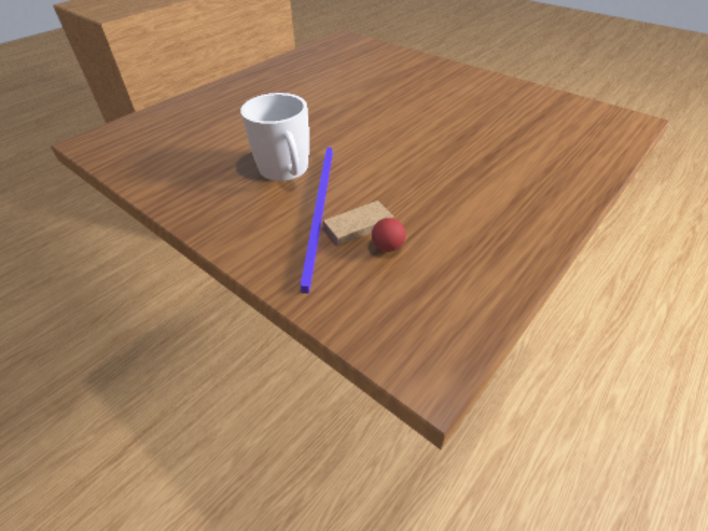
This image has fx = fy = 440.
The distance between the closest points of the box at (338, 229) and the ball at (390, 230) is 1.3 cm.
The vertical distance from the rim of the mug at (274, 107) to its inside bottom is 8.9 cm.
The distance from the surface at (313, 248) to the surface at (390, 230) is 9.1 cm.
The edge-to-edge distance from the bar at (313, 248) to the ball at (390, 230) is 6.5 cm.
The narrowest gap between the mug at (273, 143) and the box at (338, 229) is 8.9 cm.
